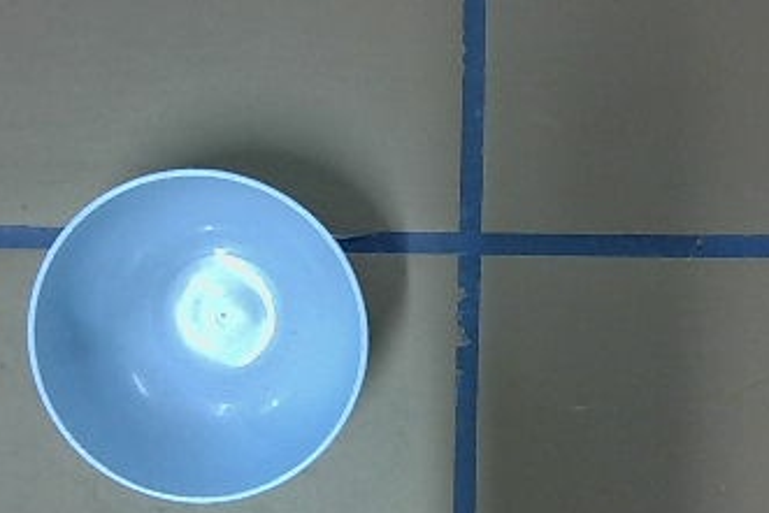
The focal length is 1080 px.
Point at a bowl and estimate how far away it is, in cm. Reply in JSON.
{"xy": [200, 314], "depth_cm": 48.6}
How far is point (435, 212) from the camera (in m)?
0.486
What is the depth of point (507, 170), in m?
0.482
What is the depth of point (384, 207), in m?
0.486
